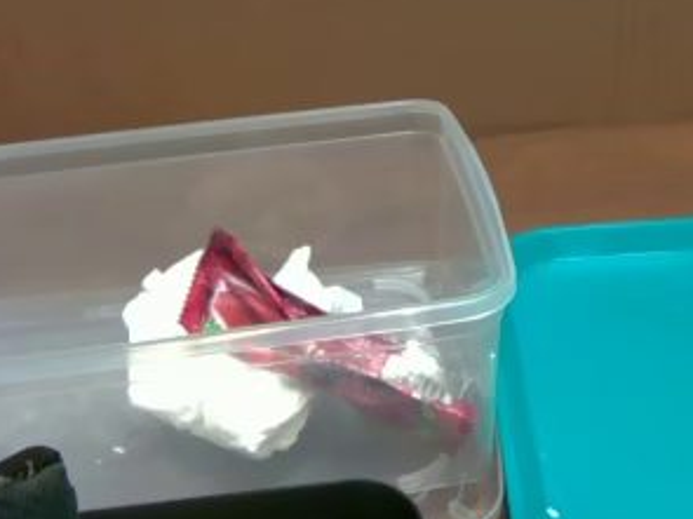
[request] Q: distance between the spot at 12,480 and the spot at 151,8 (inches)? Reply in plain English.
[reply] A string stretched from the spot at 12,480 to the spot at 151,8 would measure 21.3 inches.
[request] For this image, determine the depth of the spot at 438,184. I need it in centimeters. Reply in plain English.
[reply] Relative to the camera, the spot at 438,184 sits at a depth of 38.6 centimeters.
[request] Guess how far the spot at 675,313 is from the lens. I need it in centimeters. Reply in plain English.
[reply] From the lens, the spot at 675,313 is about 38.0 centimeters away.
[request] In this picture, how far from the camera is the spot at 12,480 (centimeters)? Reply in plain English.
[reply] Measured from the camera, the spot at 12,480 is 8.9 centimeters away.
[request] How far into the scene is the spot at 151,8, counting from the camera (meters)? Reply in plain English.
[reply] In this image, the depth of the spot at 151,8 is roughly 0.575 meters.
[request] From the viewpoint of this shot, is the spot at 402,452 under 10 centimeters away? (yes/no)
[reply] no
